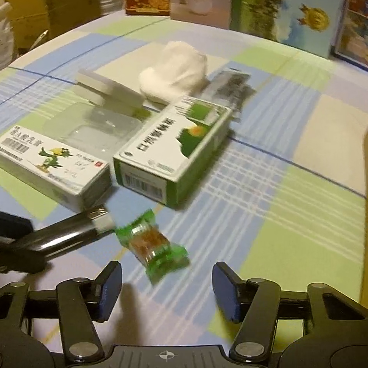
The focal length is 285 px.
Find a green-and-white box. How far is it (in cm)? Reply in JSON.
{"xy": [171, 153], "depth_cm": 21.3}
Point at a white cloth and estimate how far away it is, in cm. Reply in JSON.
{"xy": [175, 70], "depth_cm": 29.2}
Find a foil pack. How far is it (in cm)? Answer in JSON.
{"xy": [227, 85], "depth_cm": 28.9}
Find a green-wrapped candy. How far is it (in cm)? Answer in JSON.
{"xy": [152, 245], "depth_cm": 17.7}
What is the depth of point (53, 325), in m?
0.16
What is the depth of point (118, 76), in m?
0.35
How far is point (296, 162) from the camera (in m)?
0.25
